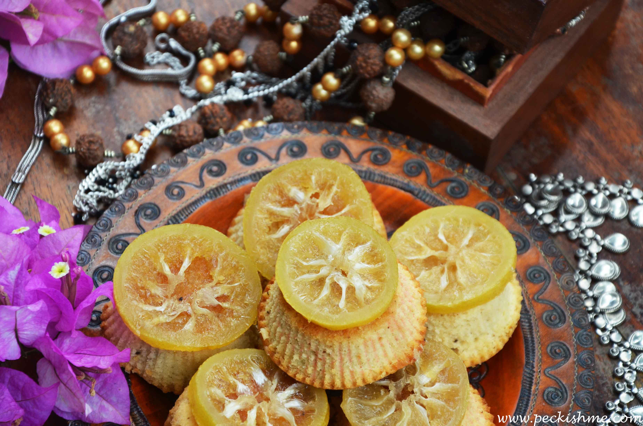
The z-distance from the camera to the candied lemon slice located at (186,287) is 16 inches.
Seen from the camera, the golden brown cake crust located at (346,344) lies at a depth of 15 inches.
